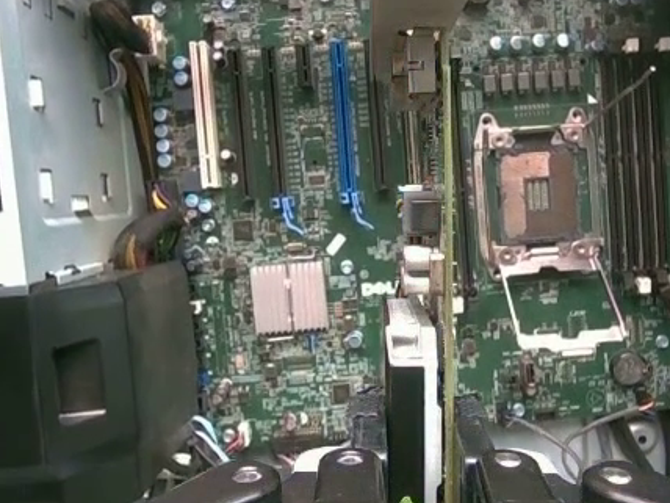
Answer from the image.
[INFO] the motherboard at (287, 160)/the gpu at (415, 394) closer to camera: gpu
[INFO] point (280, 296) camera range (centimeters): 38.1
[INFO] point (511, 235) depth value (centimeters): 37.5
[INFO] point (248, 292) camera range (centimeters): 38.7
[INFO] 3D distance between the gpu at (415, 394) and point (280, 296) (centimeters): 25.7
